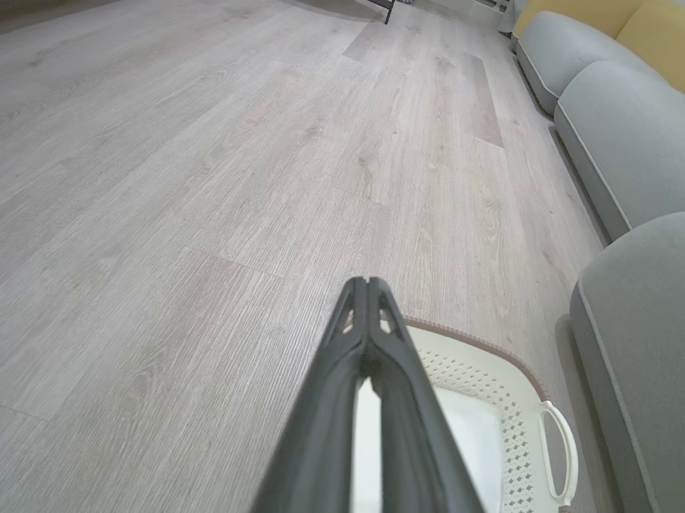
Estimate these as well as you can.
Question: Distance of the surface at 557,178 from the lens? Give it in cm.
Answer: Around 123.2 centimetres.

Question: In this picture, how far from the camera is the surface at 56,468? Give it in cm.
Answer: It's roughly 41.3 centimetres from the lens.

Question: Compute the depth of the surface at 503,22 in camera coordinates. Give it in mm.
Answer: Its depth is about 2974 millimetres.

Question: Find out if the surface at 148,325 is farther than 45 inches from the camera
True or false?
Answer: false

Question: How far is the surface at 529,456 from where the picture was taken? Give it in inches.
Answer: That's 16.3 inches.

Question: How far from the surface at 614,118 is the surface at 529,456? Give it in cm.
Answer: Best guess: 122.6 centimetres.

